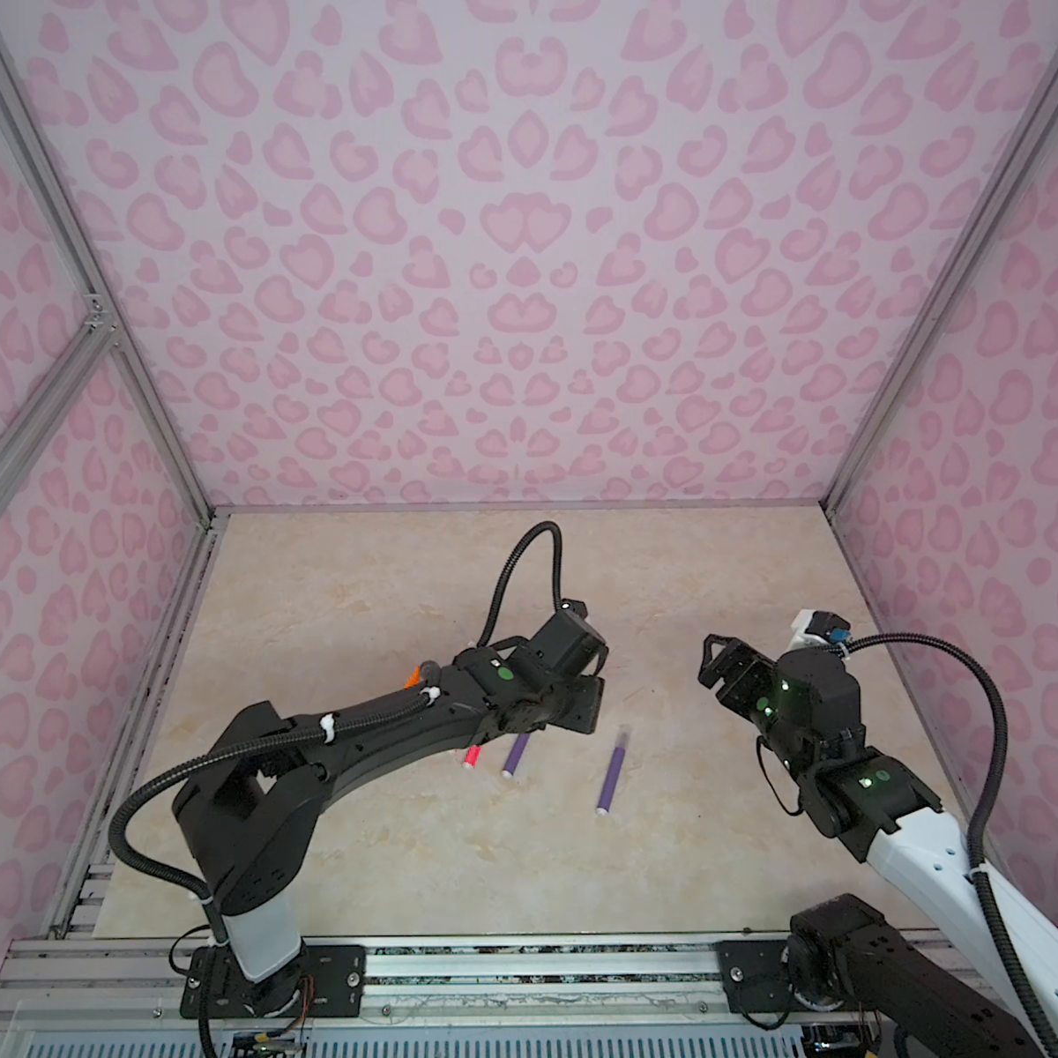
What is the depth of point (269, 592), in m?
1.116
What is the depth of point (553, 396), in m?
1.087
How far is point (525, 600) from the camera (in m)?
1.099
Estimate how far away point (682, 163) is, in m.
0.836
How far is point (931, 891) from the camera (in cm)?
50.6
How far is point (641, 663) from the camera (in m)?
1.048
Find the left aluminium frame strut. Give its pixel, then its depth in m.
(96, 328), 0.915 m
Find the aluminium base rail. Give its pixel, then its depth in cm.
(126, 984), 76.4 cm
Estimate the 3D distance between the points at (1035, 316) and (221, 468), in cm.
122.6
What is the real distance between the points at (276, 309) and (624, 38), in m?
0.559
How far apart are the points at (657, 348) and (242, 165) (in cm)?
62.7
